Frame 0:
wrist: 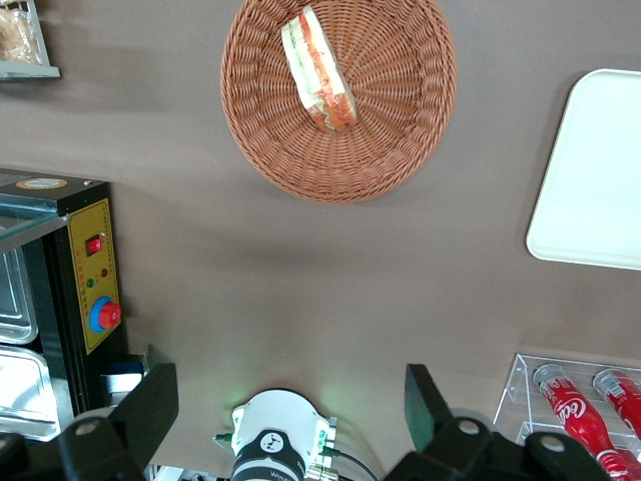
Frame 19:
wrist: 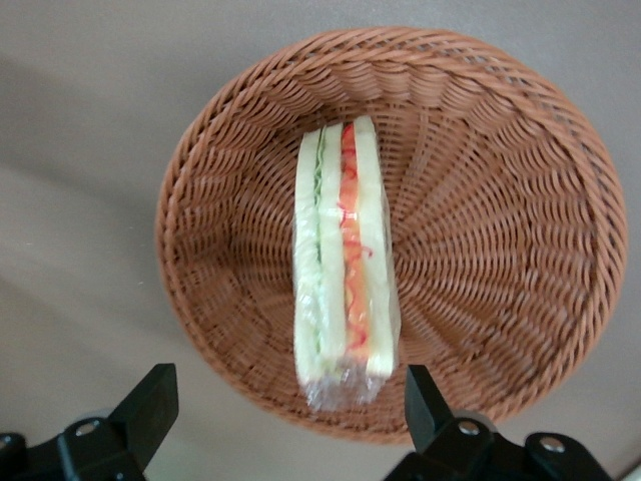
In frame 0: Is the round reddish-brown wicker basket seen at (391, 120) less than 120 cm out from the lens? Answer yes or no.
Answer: Yes
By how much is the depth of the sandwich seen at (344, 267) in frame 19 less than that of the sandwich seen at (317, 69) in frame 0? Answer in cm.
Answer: 25.9
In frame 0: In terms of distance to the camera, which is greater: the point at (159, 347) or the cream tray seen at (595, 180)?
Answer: point at (159, 347)
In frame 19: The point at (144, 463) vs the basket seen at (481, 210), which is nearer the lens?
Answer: point at (144, 463)
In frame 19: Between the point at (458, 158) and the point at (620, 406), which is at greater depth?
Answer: point at (620, 406)
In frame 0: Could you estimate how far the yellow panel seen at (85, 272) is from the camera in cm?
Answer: 58.1
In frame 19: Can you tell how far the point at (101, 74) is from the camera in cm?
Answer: 27.2
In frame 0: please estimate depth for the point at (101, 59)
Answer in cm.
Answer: 54.4
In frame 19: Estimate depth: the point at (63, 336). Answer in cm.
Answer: 38.4
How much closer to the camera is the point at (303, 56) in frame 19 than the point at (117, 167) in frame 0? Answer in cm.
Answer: 40.2
